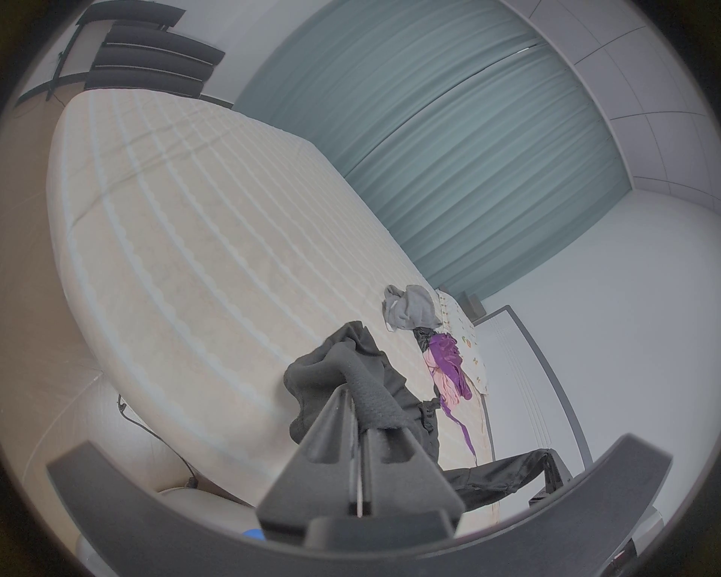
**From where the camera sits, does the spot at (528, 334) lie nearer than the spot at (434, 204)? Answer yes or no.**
yes

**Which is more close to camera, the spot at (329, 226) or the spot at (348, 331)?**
the spot at (348, 331)

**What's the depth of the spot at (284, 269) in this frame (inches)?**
~15.1 inches

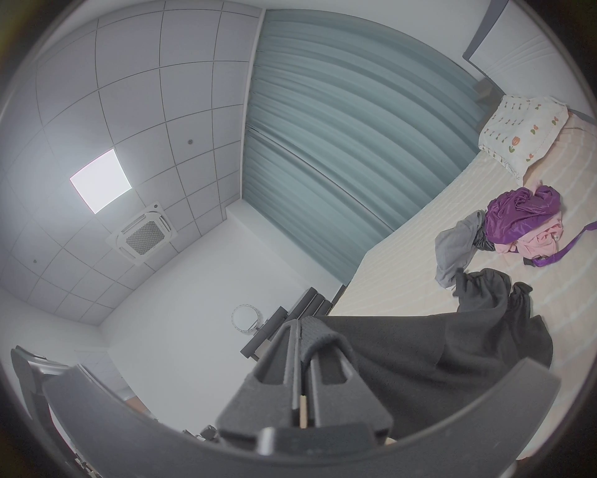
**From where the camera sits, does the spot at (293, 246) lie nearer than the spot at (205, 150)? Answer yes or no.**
no

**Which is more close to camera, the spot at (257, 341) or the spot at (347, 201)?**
the spot at (347, 201)

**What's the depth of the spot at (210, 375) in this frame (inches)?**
~79.5 inches

